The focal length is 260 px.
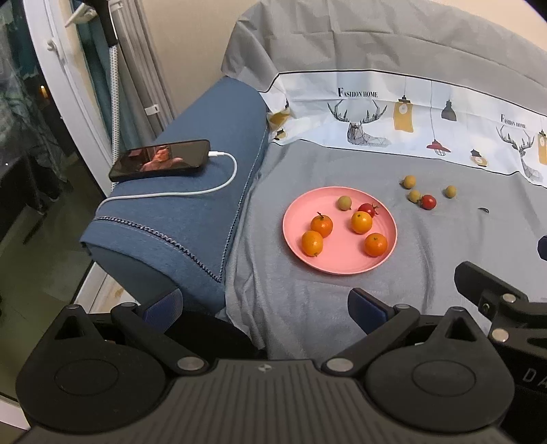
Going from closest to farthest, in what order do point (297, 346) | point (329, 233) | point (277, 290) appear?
point (297, 346), point (277, 290), point (329, 233)

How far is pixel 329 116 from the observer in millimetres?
704

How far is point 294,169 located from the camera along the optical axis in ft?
1.832

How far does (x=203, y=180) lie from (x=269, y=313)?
0.690ft

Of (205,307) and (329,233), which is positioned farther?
(329,233)

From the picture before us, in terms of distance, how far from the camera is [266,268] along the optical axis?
0.398 m

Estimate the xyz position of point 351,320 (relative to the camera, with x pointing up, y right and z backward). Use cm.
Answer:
(-12.9, 11.8, -32.5)

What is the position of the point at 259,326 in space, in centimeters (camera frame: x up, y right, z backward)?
(-13.9, -1.0, -34.1)

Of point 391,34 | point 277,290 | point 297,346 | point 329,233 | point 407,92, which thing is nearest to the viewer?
point 297,346

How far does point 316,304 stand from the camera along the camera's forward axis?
34.9cm

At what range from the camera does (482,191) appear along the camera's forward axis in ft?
1.486

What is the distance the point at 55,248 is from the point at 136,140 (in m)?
0.981

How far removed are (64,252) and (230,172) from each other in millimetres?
1316

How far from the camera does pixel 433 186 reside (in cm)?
48.9

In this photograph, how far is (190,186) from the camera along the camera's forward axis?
0.337 meters

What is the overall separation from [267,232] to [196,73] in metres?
0.838

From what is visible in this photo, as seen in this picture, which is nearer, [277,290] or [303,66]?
[277,290]

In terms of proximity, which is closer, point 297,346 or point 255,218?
point 297,346

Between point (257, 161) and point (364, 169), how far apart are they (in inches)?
9.94

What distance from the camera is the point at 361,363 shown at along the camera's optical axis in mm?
59

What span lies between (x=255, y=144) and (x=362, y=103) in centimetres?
36.6

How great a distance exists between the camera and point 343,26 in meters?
0.526

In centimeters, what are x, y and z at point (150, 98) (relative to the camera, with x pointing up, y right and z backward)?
(44.8, -40.4, -72.9)
